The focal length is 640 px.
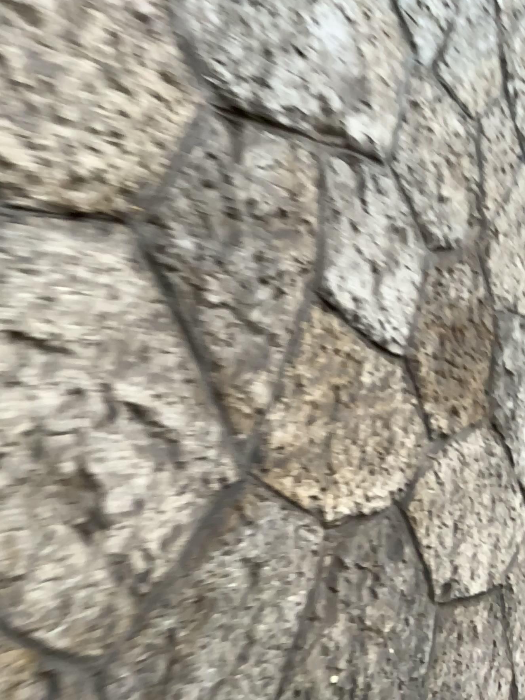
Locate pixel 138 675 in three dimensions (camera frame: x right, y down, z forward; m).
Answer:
(-0.15, 0.40, 0.78)

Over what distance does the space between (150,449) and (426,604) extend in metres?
0.81

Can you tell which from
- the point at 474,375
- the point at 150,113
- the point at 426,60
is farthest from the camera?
the point at 474,375

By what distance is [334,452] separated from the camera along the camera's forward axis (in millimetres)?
1070

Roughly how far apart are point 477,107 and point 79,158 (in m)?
1.08

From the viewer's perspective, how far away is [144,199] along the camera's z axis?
2.58 feet

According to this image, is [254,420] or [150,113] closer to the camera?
[150,113]

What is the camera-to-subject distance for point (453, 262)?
138 centimetres

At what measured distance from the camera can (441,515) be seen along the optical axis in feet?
4.48

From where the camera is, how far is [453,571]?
1.40m

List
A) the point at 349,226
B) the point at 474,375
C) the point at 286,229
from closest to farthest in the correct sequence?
1. the point at 286,229
2. the point at 349,226
3. the point at 474,375

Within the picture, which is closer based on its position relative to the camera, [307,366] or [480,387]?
[307,366]

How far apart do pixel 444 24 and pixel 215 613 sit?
125 cm

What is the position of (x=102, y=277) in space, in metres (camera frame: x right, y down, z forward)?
(-0.19, -0.09, 0.75)

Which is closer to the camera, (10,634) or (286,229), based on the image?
(10,634)

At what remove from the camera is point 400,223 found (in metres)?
1.22

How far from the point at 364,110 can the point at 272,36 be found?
0.25 m

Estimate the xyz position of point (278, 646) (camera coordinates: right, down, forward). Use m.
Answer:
(0.02, 0.45, 0.98)

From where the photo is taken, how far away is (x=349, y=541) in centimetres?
112

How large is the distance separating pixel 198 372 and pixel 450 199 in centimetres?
80

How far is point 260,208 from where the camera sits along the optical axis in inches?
36.7

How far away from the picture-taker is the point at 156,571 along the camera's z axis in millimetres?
801

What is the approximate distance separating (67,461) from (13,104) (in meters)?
0.39
